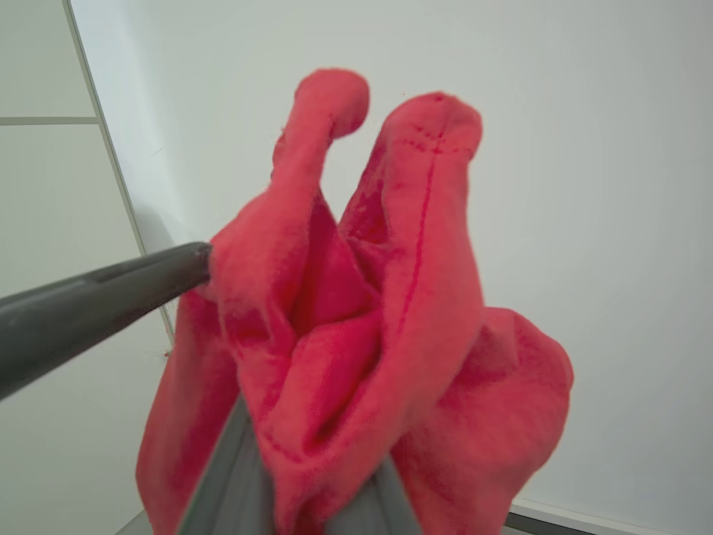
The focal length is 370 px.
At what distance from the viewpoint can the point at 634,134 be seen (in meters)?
0.46

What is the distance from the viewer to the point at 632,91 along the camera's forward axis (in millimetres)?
448

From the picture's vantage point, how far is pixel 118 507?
604mm

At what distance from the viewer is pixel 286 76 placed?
2.192 ft

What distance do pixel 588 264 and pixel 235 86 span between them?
69.8cm

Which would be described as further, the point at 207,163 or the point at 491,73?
the point at 207,163

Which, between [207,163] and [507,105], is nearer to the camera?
[507,105]

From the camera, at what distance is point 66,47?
496 mm

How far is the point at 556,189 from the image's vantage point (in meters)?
0.52

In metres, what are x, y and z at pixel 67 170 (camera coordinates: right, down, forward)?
(-0.436, -0.149, 0.500)

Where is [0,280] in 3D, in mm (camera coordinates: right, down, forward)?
(-479, 15, 421)

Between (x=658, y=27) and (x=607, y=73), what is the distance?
0.06 m

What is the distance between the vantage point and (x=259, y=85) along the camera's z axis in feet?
2.31

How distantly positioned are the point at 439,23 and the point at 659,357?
53.4 centimetres

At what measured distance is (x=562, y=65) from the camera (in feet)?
1.55

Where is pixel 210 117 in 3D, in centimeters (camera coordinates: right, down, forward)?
(-32.1, -33.1, 78.2)

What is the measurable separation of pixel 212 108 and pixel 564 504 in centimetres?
102.7

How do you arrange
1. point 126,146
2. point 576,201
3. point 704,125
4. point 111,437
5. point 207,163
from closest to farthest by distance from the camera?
point 704,125 < point 576,201 < point 111,437 < point 126,146 < point 207,163

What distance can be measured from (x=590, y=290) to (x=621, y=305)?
40mm

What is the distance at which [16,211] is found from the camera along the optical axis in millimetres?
442

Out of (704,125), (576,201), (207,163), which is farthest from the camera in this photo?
(207,163)

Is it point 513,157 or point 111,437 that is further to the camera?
point 111,437

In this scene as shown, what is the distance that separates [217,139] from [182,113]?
0.424ft
